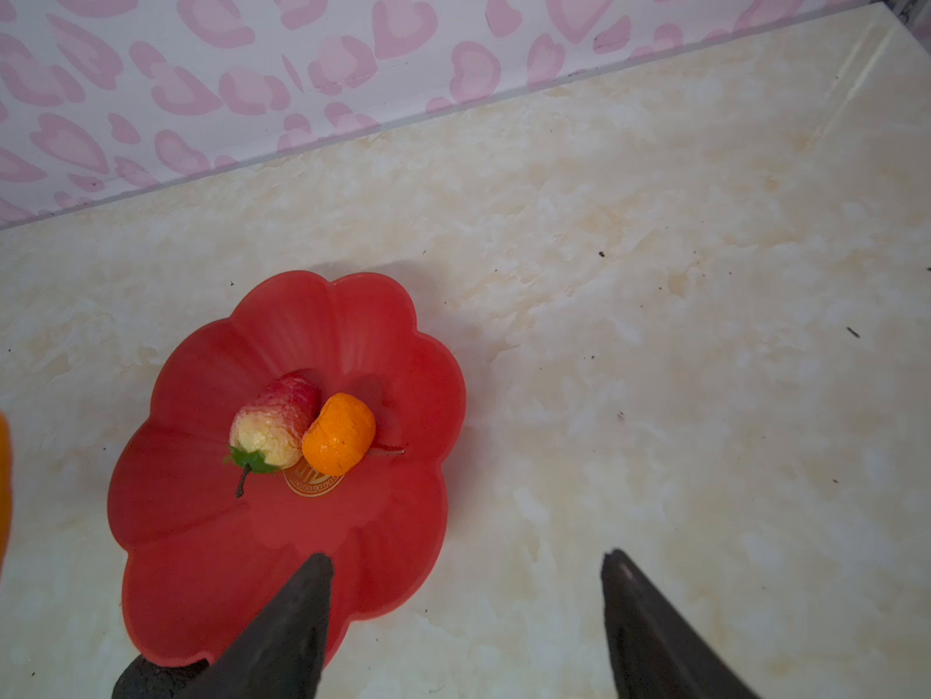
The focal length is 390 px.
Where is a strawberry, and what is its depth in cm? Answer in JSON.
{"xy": [270, 426], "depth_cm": 26.6}
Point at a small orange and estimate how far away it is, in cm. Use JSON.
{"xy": [340, 433], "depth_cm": 25.6}
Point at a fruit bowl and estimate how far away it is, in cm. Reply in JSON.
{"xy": [216, 549], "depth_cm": 27.1}
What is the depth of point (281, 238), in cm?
40.9
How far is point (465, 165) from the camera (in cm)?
39.3
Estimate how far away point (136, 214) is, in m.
0.484
